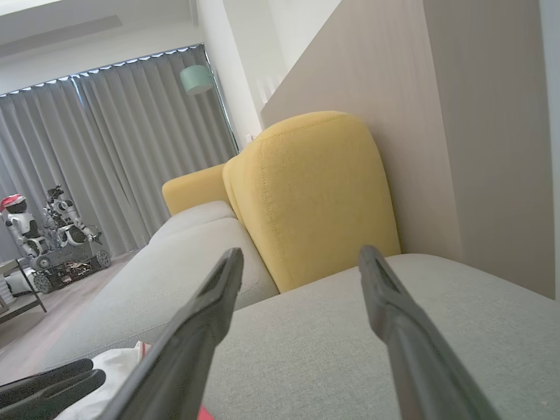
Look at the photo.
the depth at the point at x=32, y=328?
[A] 555.5 centimetres
[B] 328.1 centimetres
[C] 193.8 centimetres
C
Who's closer to the camera, the point at x=472, y=167 or the point at x=251, y=367?
[A] the point at x=251, y=367
[B] the point at x=472, y=167
A
Depth comparison between the point at x=209, y=308 and the point at x=500, y=142: which is farther?
[A] the point at x=209, y=308
[B] the point at x=500, y=142
B
Report the point-to-point distance between the point at x=66, y=178 and the point at x=251, y=367.
[A] 761.9 centimetres
[B] 399.7 centimetres
B
Depth of the point at x=87, y=243 from the viewer?
[A] 86.0 centimetres
[B] 45.0 centimetres
[C] 314.4 centimetres
[D] 164.4 centimetres
C
What's the camera depth reading for the point at x=66, y=178?
[A] 1286.4 centimetres
[B] 179.1 centimetres
[C] 666.8 centimetres
[D] 345.6 centimetres
D
